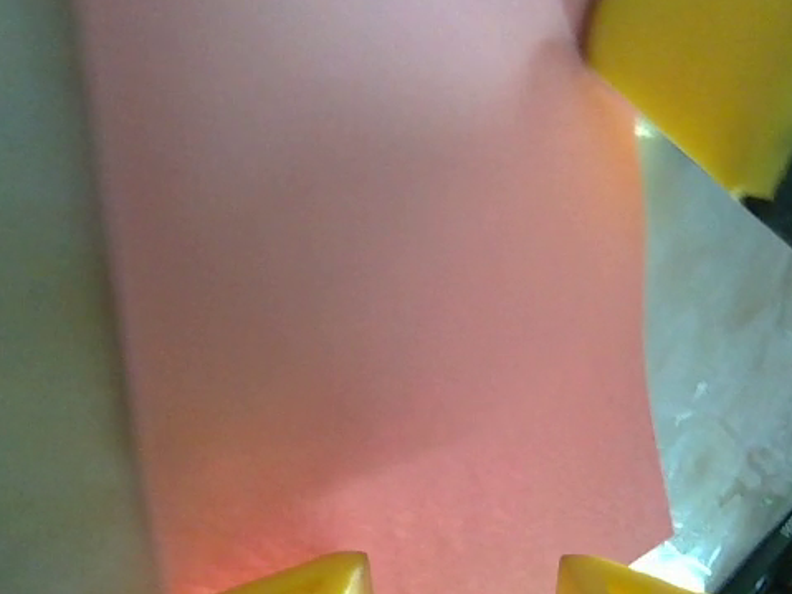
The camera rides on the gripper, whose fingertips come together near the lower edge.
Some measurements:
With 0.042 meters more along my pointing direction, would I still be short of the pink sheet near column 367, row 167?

No.

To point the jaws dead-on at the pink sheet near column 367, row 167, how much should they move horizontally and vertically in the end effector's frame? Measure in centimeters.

1.3 to the left / 5.6 up

